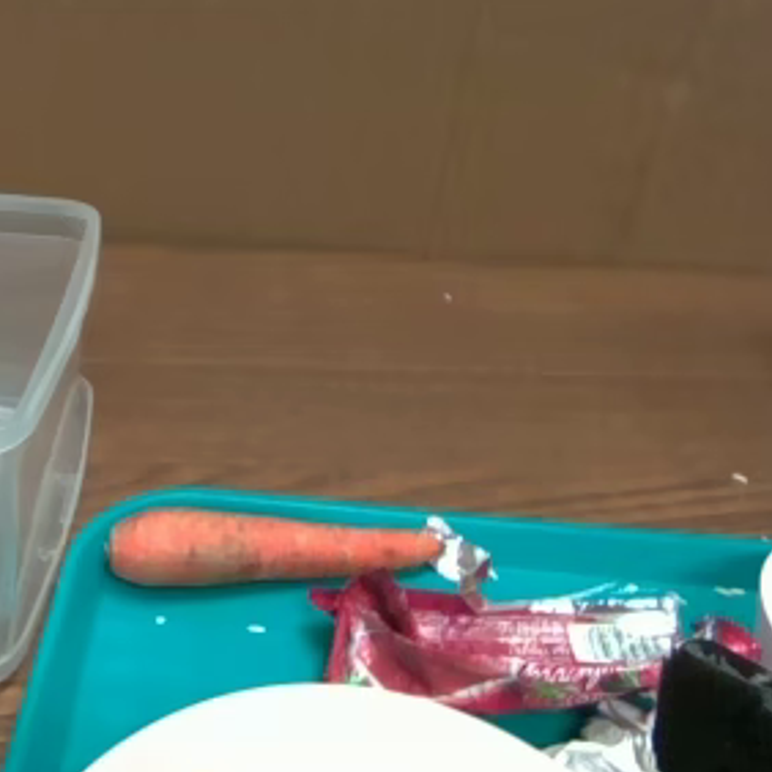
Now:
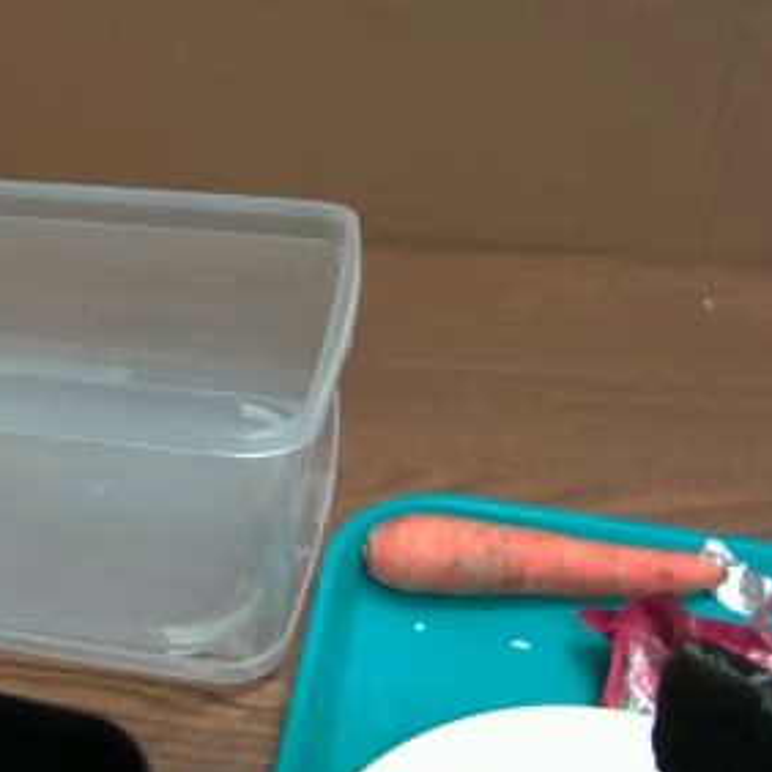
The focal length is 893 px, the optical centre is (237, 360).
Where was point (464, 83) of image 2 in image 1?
[220, 85]
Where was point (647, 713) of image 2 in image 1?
[366, 684]
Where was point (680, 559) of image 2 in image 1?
[403, 536]
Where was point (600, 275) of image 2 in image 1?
[354, 271]
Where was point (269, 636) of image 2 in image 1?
[2, 642]
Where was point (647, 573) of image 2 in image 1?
[373, 551]
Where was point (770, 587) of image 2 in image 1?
[480, 556]
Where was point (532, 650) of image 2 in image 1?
[266, 633]
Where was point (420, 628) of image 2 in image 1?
[160, 621]
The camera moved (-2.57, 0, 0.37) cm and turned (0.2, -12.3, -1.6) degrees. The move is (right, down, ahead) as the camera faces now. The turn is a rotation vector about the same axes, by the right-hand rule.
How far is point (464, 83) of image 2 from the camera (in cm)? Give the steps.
Same point in image 1: (220, 85)
Lens distortion: small
With the camera's turn undone = (220, 85) rotated by (-0.2, 12.3, 1.6) degrees = (422, 85)
Disparity in x = 422 − 464 = -42 px
Pixels from centre = 422 − 237 = 185 px
Depth = (focal length × move right − pixels from centre × move ahead) ÷ disparity = (893 × (-2.57) − 185 × 0.37) ÷ (-42) = (-2295.01 − 68.45) ÷ (-42) = -2363.46 ÷ (-42) = 56.3 cm
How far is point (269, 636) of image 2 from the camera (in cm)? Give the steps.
Same point in image 1: (2, 642)
Lens distortion: small
With the camera's turn undone = (2, 642) rotated by (-0.2, 12.3, 1.6) degrees = (191, 632)
Disparity in x = 191 − 269 = -78 px
Pixels from centre = 191 − 237 = -46 px
Depth = (focal length × move right − pixels from centre × move ahead) ÷ disparity = (893 × (-2.57) − (-46) × 0.37) ÷ (-78) = (-2295.01 − (-17.02)) ÷ (-78) = -2277.99 ÷ (-78) = 29.2 cm
